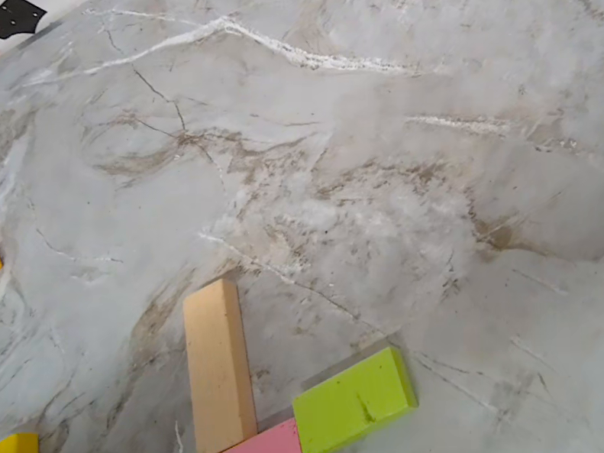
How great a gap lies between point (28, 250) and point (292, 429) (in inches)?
11.12

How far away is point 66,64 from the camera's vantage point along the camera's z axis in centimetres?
53.8

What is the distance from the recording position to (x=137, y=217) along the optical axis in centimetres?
42.0

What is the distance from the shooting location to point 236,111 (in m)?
0.404

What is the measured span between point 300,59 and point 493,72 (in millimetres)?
150

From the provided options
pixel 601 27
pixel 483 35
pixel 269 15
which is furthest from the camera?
pixel 269 15

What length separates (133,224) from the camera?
0.419 meters

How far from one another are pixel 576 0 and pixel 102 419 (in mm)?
382

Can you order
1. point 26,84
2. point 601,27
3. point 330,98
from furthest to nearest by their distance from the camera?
point 26,84
point 330,98
point 601,27

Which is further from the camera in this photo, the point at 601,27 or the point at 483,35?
the point at 483,35

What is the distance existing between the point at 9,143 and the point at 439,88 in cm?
39.6

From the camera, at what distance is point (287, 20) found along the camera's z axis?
16.10 inches

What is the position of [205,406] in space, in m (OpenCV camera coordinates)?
(-0.047, 0.091, 0.316)

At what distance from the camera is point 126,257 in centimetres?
41.0

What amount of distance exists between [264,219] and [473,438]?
0.602 feet

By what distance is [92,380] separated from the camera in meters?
0.388

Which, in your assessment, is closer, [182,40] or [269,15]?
[269,15]

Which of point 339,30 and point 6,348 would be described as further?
point 6,348

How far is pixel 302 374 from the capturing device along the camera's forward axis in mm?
305

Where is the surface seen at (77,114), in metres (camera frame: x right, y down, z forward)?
(-0.178, -0.090, 0.501)

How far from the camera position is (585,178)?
0.809ft

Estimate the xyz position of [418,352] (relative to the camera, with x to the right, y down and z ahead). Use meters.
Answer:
(0.063, 0.062, 0.271)

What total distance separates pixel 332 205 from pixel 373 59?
10.1 cm
